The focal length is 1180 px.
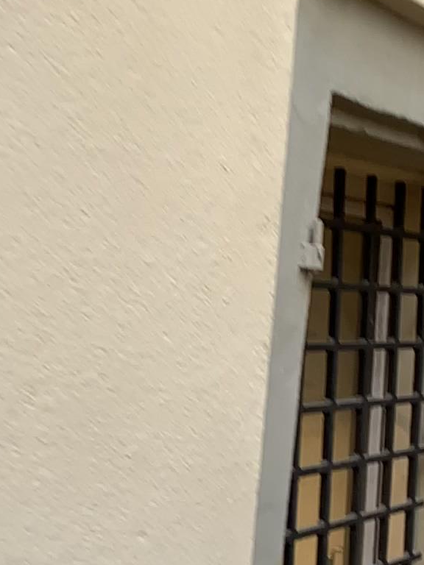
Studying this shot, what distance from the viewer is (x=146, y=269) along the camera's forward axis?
1.27 meters

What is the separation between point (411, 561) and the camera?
7.78 feet

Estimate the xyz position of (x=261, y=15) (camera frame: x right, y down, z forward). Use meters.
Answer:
(0.06, -0.32, 1.42)

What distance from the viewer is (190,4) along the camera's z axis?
4.25ft

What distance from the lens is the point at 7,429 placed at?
1.11 metres

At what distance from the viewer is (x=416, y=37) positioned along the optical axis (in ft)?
6.11

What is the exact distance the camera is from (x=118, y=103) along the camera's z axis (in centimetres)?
121

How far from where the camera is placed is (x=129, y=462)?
1272mm

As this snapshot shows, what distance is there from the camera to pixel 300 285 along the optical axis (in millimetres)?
1712

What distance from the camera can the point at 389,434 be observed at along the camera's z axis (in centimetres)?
229
